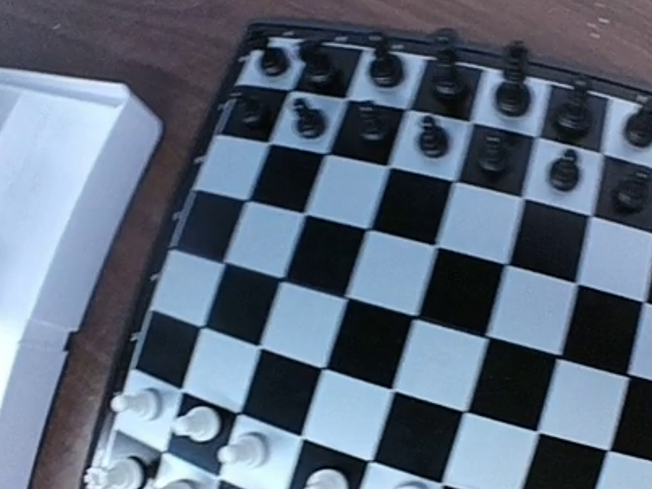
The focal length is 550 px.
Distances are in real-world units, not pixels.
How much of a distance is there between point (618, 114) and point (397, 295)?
137 millimetres

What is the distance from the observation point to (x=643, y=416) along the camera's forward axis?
191mm

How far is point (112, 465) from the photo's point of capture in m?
0.246

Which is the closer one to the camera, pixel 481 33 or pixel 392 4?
pixel 481 33

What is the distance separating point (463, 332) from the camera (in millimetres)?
222

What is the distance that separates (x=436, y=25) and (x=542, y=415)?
0.697 ft

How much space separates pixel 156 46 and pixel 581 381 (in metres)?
0.319

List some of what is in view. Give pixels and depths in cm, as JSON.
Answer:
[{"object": "board", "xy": [445, 303], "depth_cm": 22.7}]

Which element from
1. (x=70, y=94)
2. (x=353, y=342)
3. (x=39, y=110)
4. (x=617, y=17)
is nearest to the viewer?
(x=353, y=342)

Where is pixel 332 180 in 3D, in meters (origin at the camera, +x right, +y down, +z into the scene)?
(0.003, -0.030, 0.258)

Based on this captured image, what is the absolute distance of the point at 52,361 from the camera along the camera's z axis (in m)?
0.279

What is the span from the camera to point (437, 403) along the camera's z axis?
0.216 meters

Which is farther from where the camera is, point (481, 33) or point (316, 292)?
point (481, 33)

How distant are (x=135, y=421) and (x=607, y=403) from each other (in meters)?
0.217

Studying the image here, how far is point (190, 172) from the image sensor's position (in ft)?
0.925

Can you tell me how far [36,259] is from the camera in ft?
1.027

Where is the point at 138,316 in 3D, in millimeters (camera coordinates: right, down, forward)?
(-95, 35, 266)

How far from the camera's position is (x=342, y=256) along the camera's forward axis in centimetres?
24.5
